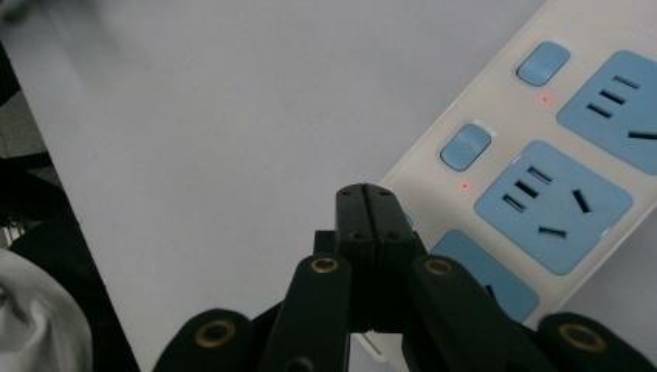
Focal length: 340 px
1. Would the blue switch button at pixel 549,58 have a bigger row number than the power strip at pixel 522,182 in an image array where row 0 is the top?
No.
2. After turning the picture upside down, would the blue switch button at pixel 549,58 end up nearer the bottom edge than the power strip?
Yes.
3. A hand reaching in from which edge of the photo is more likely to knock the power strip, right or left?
Right.
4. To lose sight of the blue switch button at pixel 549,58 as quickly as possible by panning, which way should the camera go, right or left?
Left.
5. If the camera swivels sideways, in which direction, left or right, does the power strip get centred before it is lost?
Right.
